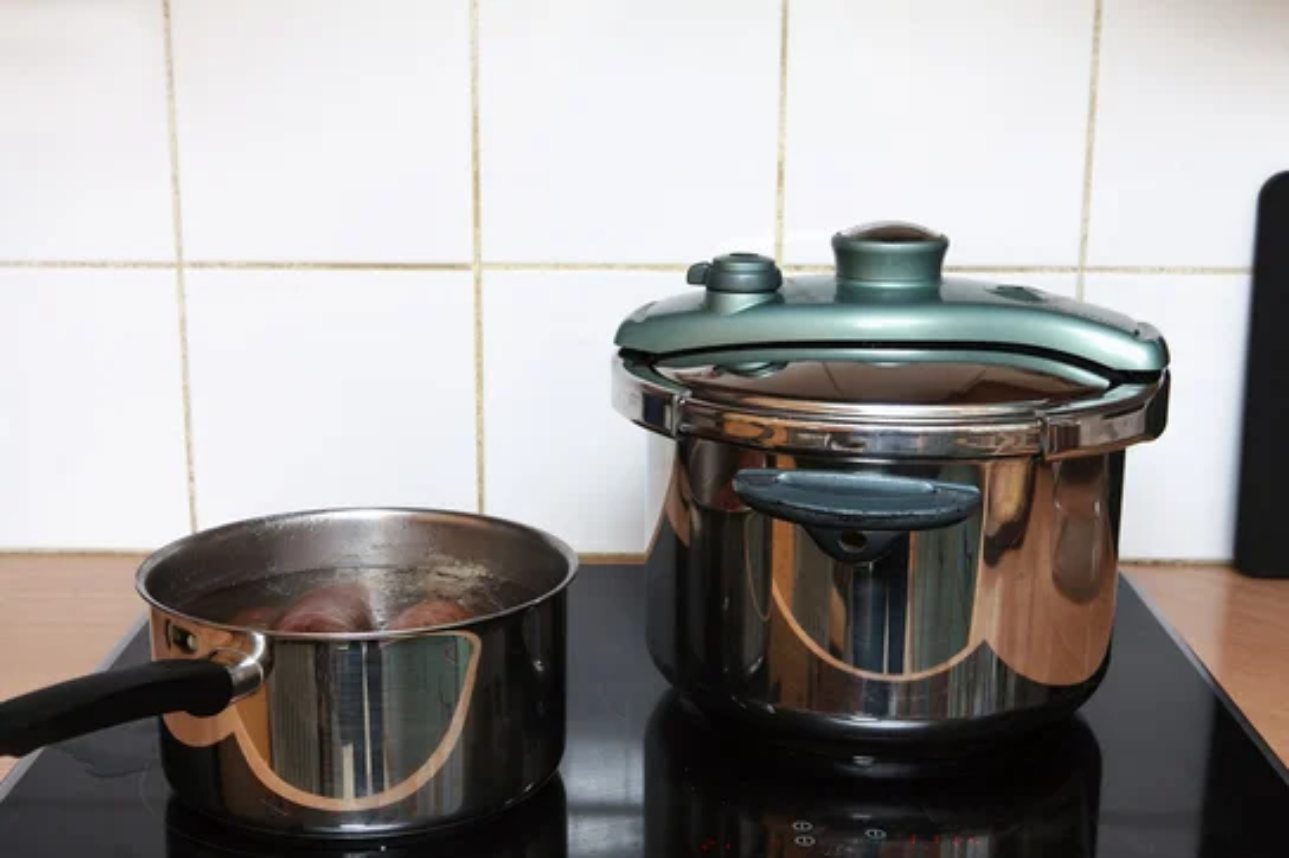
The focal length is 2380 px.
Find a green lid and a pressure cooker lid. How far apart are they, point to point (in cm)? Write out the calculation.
Green lid: at (887, 314), depth ≈ 109.7 cm
Pressure cooker lid: at (889, 356), depth ≈ 108.4 cm
Difference across the image ≈ 2.0 cm
Depth difference = 109.7 - 108.4 = 1.3 cm
Straight-line distance = sqrt(difference across the image^2 + depth difference^2) = sqrt(2.0^2 + 1.3^2) = 2.4 cm
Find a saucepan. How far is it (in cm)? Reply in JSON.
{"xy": [332, 674], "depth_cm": 98.4}
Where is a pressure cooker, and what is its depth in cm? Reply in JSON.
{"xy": [882, 494], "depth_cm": 100.7}
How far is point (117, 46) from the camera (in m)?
1.355
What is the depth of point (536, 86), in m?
1.348
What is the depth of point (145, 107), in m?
1.362
